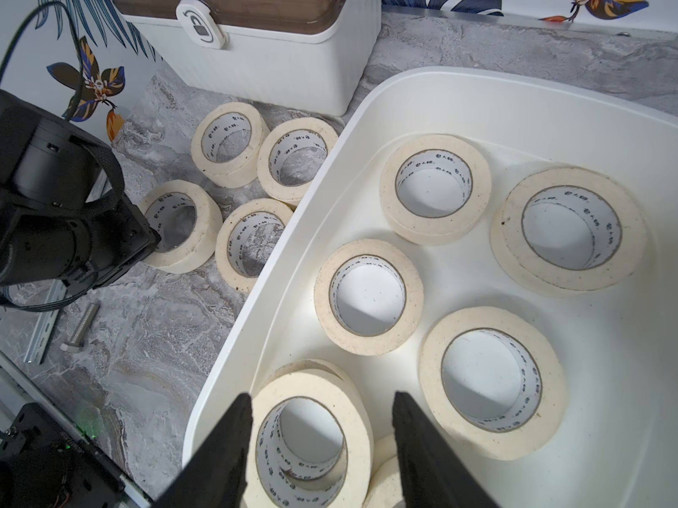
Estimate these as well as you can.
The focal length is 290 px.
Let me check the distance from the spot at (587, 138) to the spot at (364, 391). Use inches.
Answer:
roughly 12.9in
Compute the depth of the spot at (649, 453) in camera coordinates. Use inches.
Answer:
roughly 8.8in
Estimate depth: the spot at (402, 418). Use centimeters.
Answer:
roughly 8.6cm
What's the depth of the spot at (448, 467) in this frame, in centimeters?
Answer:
roughly 6.6cm
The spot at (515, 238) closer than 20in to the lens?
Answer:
yep
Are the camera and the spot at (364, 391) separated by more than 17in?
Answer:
nope
